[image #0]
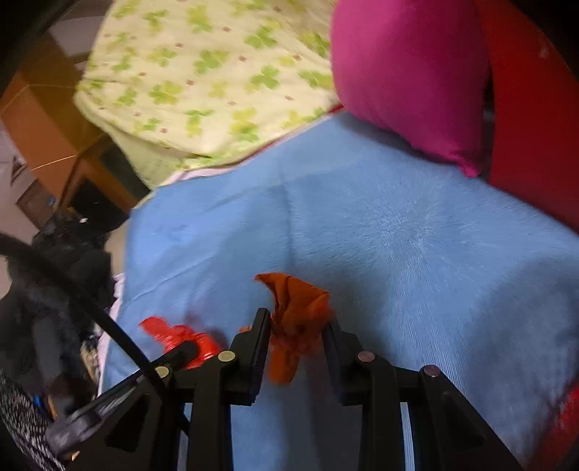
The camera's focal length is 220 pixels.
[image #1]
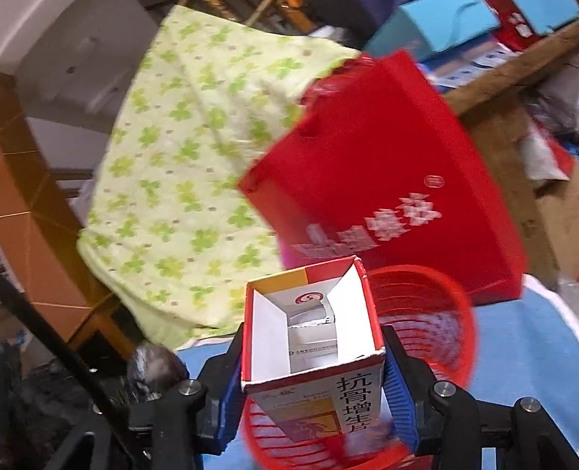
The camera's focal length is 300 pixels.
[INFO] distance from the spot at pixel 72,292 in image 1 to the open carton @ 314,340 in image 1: 144 centimeters.
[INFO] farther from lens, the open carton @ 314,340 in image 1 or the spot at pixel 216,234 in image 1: The spot at pixel 216,234 in image 1.
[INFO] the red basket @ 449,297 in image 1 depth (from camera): 23 centimeters.
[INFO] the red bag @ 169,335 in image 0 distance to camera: 19 centimeters.
